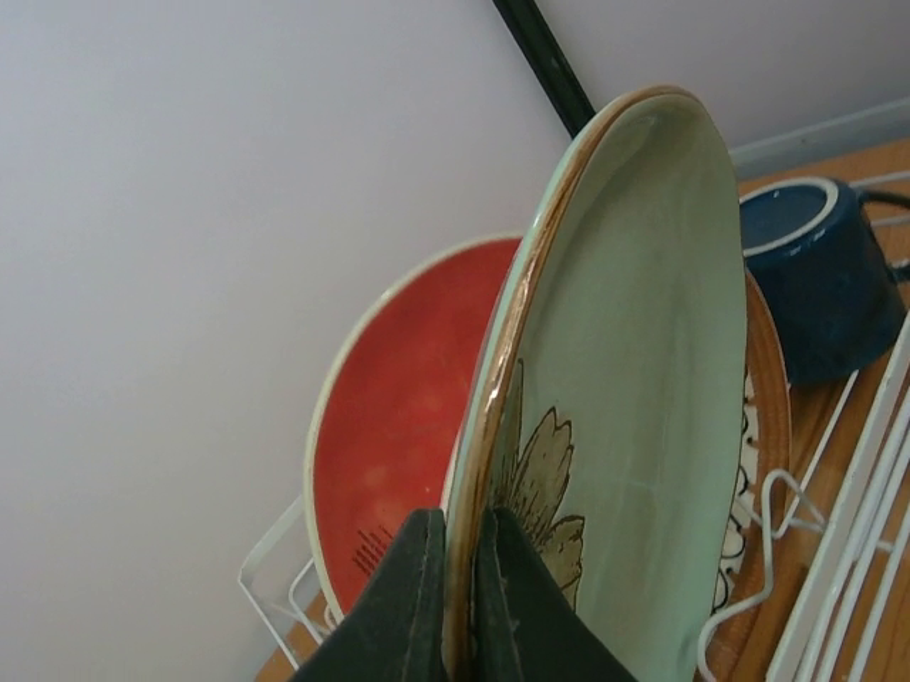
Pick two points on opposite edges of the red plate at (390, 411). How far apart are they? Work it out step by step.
Real size ≈ 13.9 cm
Edge pixels: (332, 609), (436, 261)
Size in pixels = √((436 - 332)² + (609 - 261)²) = 363 px
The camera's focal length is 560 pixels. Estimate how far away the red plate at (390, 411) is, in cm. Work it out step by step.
Depth = focal length × real size / size in pixels = 560 × 13.9 / 363 = 21.4 cm
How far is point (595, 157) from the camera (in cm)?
11.3
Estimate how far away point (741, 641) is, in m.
0.247
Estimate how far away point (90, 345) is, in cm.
40.6
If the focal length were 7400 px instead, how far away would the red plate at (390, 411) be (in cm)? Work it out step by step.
Depth = focal length × real size / size in pixels = 7400 × 13.9 / 363 = 283.4 cm
